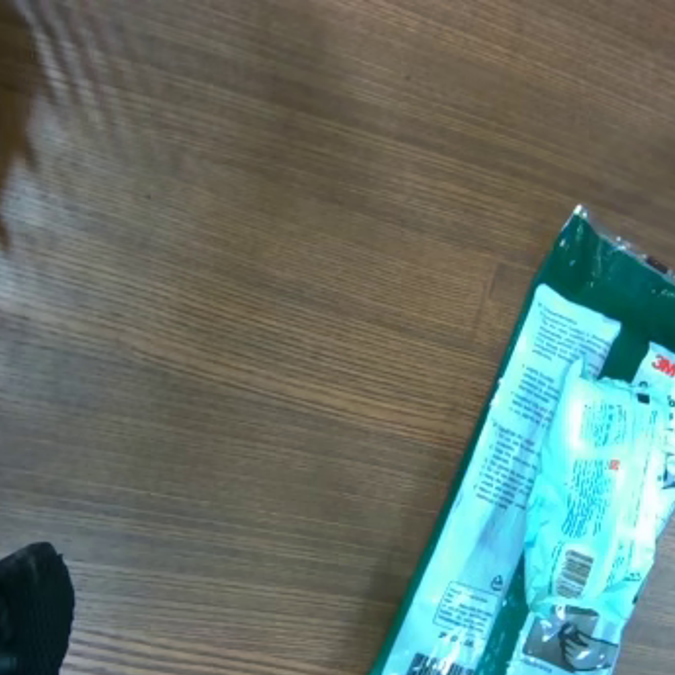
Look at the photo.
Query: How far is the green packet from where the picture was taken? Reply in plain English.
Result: Depth: 33.8 cm.
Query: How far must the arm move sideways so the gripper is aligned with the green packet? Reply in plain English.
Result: About 11.5 cm to the right, I think.
